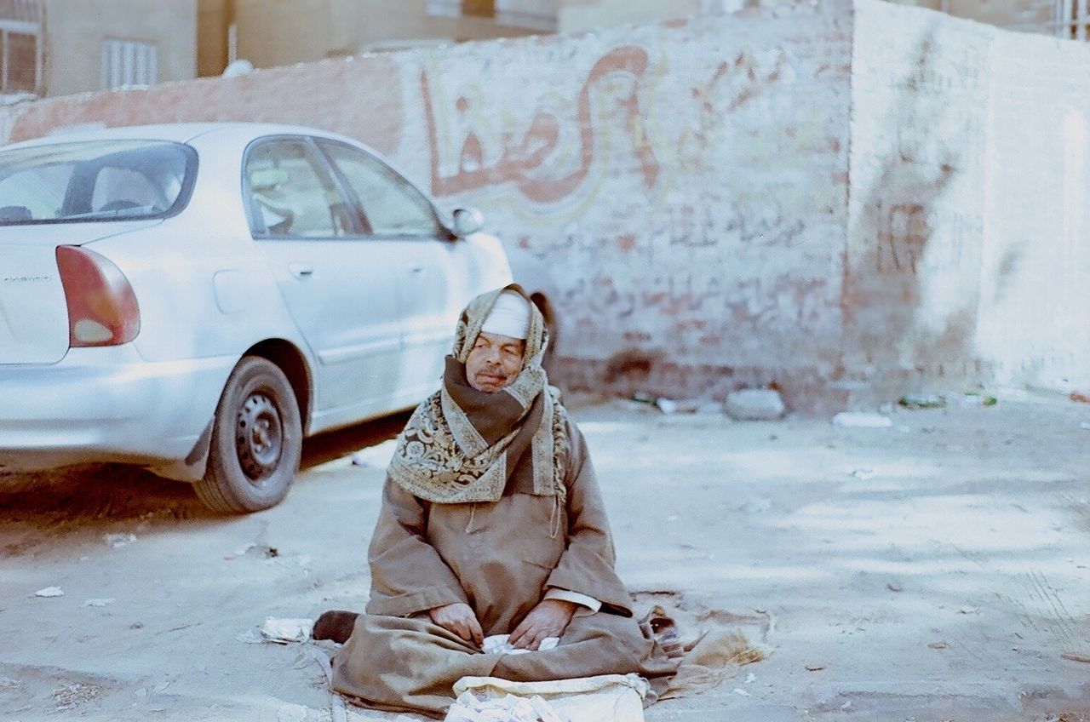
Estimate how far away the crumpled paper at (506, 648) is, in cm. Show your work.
Endpoints: (482, 644), (558, 644)
True span: about 19.1 cm
Span in pixels = 558 - 482 = 76 px
Focal length: about 1180 px
Depth = focal length * true span / span in pixels = 1180 * 19.1 / 76 = 296.6 cm
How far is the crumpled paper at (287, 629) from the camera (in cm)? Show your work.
Endpoints: (260, 630), (312, 631)
True span: about 15.0 cm
Span in pixels = sqrt((312 - 260)^2 + (631 - 630)^2) = 52 px
Depth = focal length * true span / span in pixels = 1180 * 15.0 / 52 = 340.4 cm
